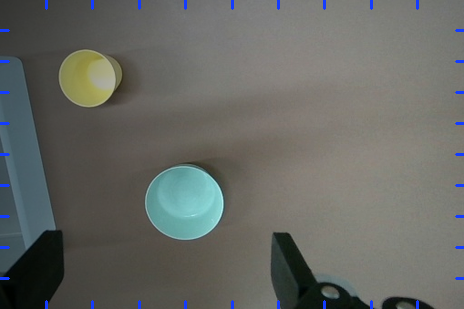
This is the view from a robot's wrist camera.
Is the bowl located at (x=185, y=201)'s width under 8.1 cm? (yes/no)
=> no
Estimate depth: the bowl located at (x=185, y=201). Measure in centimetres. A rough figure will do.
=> It's roughly 58 cm from the lens.
